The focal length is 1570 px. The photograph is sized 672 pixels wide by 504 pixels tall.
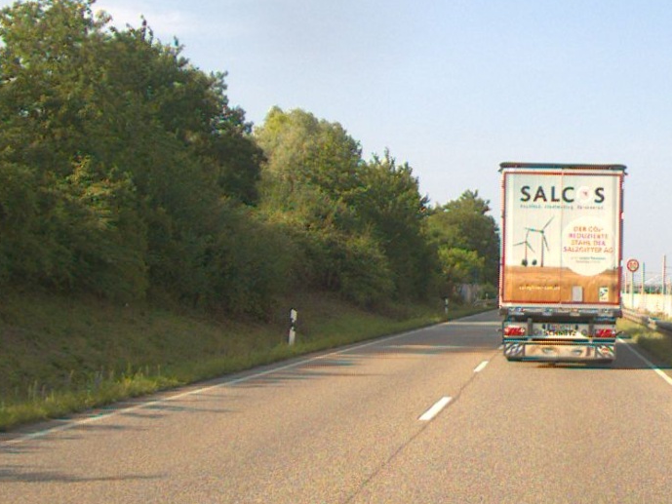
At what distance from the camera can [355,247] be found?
77.4 m

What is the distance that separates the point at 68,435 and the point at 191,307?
2757 cm

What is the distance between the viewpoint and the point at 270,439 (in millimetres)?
16718

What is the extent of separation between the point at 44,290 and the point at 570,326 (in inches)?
456

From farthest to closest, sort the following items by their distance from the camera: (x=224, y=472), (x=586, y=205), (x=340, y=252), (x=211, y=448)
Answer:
(x=340, y=252) → (x=586, y=205) → (x=211, y=448) → (x=224, y=472)

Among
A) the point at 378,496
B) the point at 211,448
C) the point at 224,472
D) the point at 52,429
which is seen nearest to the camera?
the point at 378,496

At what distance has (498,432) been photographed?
1771 cm

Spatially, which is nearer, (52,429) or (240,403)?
(52,429)

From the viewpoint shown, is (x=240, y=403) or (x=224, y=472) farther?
(x=240, y=403)

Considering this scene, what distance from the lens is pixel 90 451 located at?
15418mm

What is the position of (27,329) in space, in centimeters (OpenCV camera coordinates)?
(-559, 136, 3018)

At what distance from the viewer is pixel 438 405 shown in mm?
21692

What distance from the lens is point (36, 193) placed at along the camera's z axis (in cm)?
3719

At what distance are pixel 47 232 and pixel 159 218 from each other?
6.65m

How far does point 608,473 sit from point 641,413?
7052 millimetres

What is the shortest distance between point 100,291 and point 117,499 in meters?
24.3

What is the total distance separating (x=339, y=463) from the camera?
47.6ft

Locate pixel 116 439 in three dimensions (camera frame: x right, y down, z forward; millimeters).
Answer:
(-2234, 1844, 16781)

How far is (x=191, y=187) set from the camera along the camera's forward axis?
47223 mm

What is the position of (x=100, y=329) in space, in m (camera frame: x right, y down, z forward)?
(-4.83, 1.57, 33.98)

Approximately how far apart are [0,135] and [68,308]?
15.5 ft

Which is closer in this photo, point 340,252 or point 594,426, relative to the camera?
point 594,426

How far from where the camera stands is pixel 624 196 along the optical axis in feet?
103
